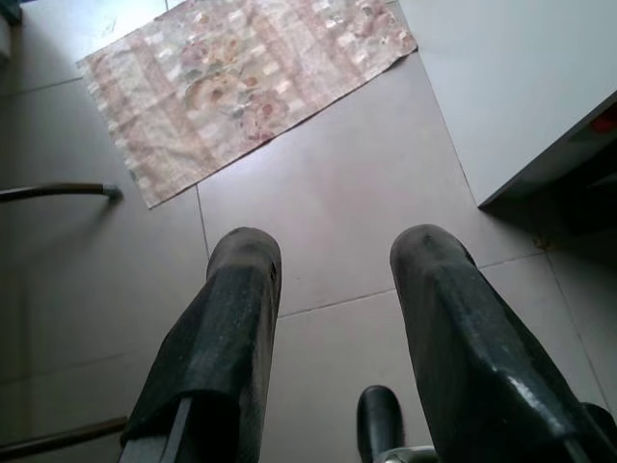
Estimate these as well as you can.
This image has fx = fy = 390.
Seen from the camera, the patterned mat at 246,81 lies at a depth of 31.0 in.
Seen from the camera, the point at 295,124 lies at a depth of 29.9 in.
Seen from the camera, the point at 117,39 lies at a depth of 33.0 in.
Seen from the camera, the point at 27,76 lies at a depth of 33.2 in.
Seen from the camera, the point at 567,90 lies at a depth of 15.7 in.
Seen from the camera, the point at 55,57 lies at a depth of 33.3 in.
